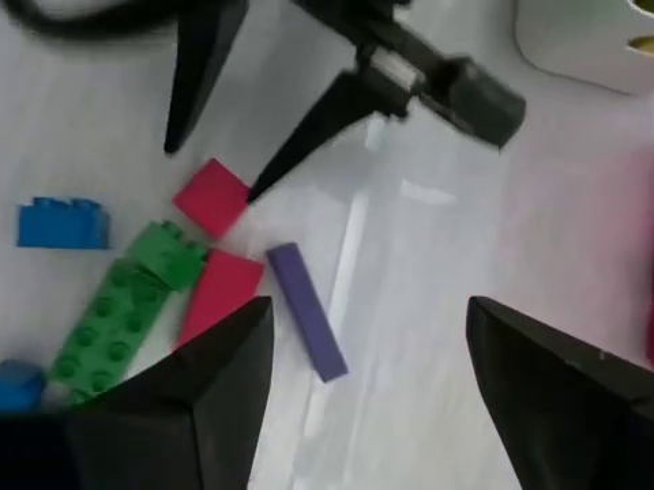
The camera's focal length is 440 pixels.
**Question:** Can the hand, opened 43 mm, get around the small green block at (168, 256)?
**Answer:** yes

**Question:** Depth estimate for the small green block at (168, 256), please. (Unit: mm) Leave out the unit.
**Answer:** 211

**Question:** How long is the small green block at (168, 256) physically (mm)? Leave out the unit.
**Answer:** 34

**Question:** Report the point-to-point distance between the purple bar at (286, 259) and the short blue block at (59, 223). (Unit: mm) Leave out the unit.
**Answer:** 109

